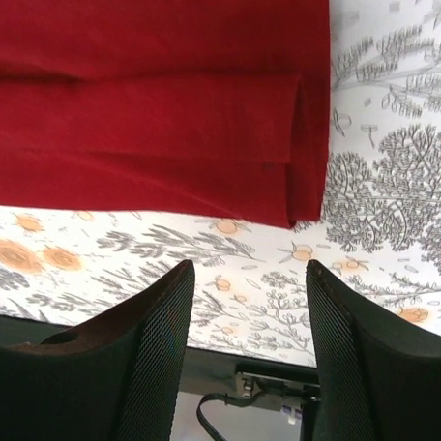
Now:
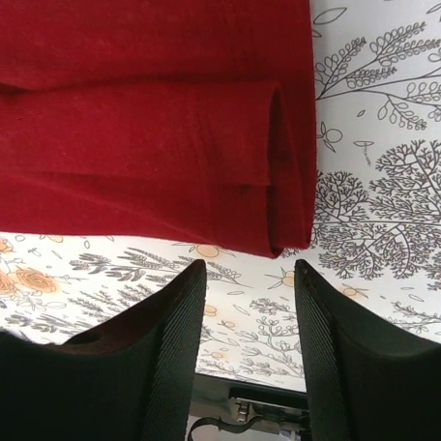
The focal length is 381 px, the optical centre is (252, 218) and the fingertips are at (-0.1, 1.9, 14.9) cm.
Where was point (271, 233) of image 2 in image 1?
[288, 206]
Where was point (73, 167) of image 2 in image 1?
[120, 148]
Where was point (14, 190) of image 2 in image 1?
[58, 169]
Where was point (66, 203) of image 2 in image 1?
[102, 181]
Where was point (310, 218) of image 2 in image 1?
[321, 194]
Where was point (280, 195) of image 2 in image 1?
[298, 173]
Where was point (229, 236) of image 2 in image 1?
[252, 209]
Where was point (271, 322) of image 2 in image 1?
[279, 295]
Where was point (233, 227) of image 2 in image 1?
[255, 201]
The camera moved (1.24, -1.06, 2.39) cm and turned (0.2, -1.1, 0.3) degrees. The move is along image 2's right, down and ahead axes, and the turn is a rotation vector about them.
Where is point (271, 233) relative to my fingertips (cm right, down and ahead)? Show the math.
Match in image 1: (288, 206)
Lens distortion: small
Corrected for the turn = (288, 206) rotated by (-0.2, 1.1, -0.3) degrees = (295, 207)
Parallax in y = 207 - 233 = -26 px
Pixels from centre = 207 - 218 = -11 px
Depth = (focal length · move down - pixels from centre · move ahead) / parallax = (381 · (-1.06) - (-11) · 2.39) / (-26) = (-403.86 - (-26.29)) / (-26) = -377.57 / (-26) = 14.5 cm
Right of the camera = (x - centre x) · depth / focal length = (271 - 252) · 14.5 / 381 = 0.7 cm
Down from the camera = (y - centre y) · depth / focal length = (233 - 218) · 14.5 / 381 = 0.6 cm
Offset = (right, down, depth) - fingertips = (0.7, 0.6, 14.5) - (-0.1, 1.9, 14.9) = (0.8, -1.3, -0.4) cm
If I closed now, would that point be between the fingertips? maybe
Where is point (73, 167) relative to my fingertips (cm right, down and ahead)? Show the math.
Match in image 1: (120, 148)
Lens distortion: small
Corrected for the turn = (120, 148) rotated by (-0.2, 1.1, -0.3) degrees = (128, 150)
Parallax in x = 128 - 73 = 55 px
Pixels from centre = 128 - 252 = -124 px
Depth = (focal length · move right - pixels from centre · move ahead) / parallax = (381 · 1.24 - (-124) · 2.39) / 55 = (472.44 - (-296.36)) / 55 = 768.8 / 55 = 14.0 cm
Right of the camera = (x - centre x) · depth / focal length = (73 - 252) · 14.0 / 381 = -6.6 cm
Down from the camera = (y - centre y) · depth / focal length = (167 - 218) · 14.0 / 381 = -1.9 cm
Offset = (right, down, depth) - fingertips = (-6.6, -1.9, 14.0) - (-0.1, 1.9, 14.9) = (-6.5, -3.8, -0.9) cm
If I closed now, would that point be between the fingertips? no
